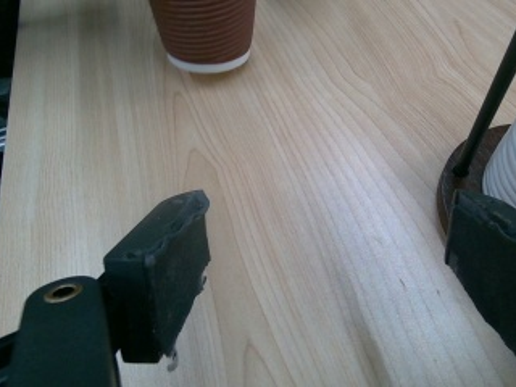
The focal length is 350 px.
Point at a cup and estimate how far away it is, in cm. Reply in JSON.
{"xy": [203, 26], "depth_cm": 21.9}
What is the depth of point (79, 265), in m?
0.192
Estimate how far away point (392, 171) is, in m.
0.208
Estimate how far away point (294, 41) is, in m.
0.280
